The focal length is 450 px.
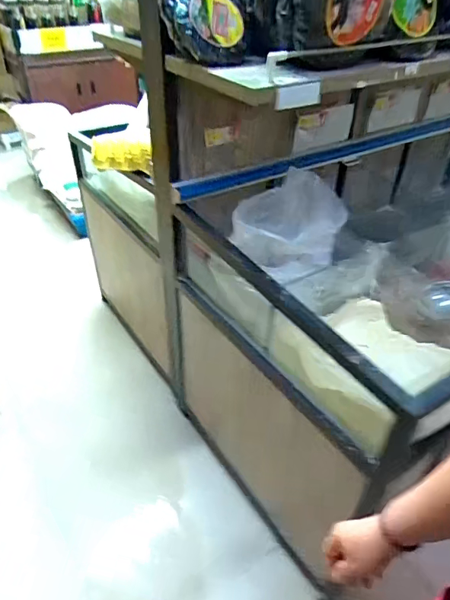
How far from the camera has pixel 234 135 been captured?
1.057m

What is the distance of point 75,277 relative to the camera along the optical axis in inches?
84.24

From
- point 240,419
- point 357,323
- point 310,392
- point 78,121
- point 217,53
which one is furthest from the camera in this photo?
point 78,121

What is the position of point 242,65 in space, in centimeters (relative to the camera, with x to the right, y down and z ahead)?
(3.1, -41.2, 80.6)

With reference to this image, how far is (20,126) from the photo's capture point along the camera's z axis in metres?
2.456

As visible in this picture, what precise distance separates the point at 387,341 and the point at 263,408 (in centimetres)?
52.6

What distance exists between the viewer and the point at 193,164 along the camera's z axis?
1.197m

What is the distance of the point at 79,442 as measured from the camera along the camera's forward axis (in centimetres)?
151.5

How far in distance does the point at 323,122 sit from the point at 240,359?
685 millimetres

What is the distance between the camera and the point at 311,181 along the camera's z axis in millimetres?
989

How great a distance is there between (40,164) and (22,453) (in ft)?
5.807

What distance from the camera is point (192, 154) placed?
1141 mm

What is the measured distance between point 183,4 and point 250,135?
362mm

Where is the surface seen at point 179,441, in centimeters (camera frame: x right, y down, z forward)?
(-16.5, 51.2, 158.7)

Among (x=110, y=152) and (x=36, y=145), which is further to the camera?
(x=36, y=145)

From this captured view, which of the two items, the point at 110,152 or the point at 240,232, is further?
the point at 110,152

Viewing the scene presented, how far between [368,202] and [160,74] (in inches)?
34.21

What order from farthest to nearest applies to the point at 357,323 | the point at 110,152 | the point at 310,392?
1. the point at 110,152
2. the point at 357,323
3. the point at 310,392

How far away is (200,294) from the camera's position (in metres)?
1.204

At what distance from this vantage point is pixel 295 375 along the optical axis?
925 mm

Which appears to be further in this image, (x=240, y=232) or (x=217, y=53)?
(x=240, y=232)

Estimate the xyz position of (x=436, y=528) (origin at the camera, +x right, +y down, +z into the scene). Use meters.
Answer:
(0.230, 0.249, 0.478)

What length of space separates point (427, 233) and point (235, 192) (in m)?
0.503
